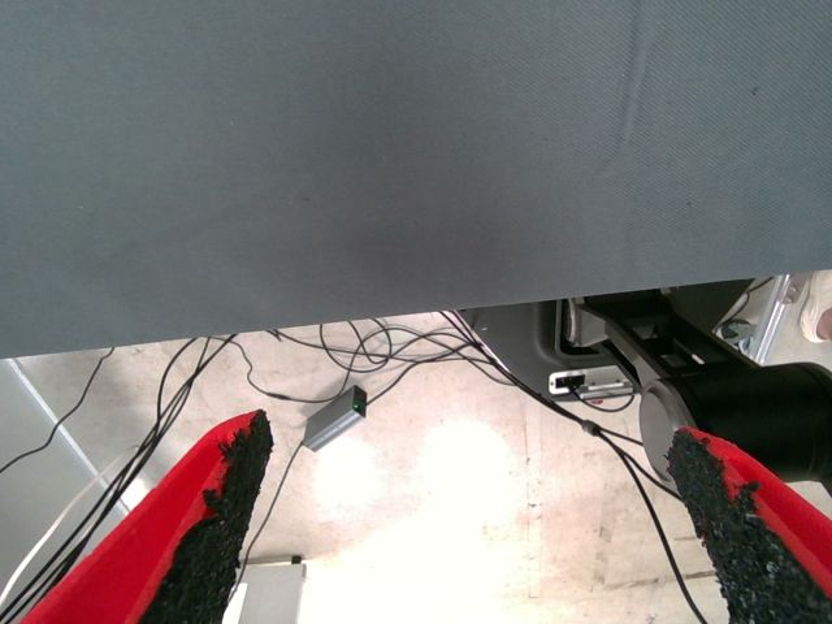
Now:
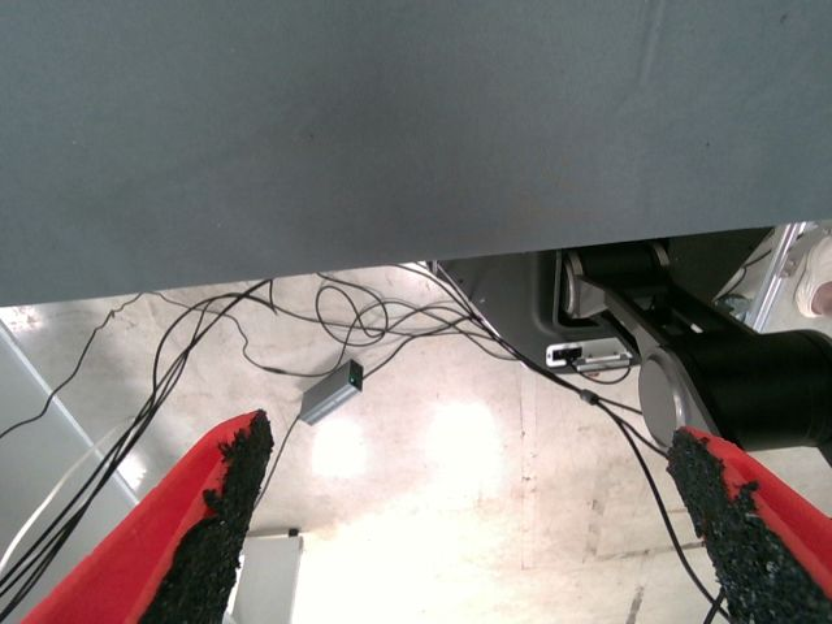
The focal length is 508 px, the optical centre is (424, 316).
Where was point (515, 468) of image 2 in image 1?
[520, 494]
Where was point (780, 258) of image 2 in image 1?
[783, 283]
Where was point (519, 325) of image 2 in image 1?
[521, 353]
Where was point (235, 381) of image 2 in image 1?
[240, 407]
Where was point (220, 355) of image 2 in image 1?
[225, 381]
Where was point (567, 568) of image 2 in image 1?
[575, 597]
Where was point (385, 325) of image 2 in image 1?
[389, 351]
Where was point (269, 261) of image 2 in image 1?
[267, 314]
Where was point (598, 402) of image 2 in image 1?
[600, 433]
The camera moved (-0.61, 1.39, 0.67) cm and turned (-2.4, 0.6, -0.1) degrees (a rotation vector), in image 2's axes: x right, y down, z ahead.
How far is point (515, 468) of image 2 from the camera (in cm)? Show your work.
In image 1: (520, 494)
Lens distortion: small
Without the rotation = (520, 494) rotated by (2.4, -0.6, 0.1) degrees = (513, 470)
Disparity in x = 513 − 515 = -2 px, too small to triangulate
Estimated depth ≈ 185.4 cm
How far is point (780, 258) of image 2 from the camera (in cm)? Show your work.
In image 1: (783, 283)
Lens distortion: small
Without the rotation = (783, 283) rotated by (2.4, -0.6, 0.1) degrees = (776, 263)
Disparity in y = 263 − 258 = 5 px, too small to triangulate
Estimated depth ≈ 116.4 cm
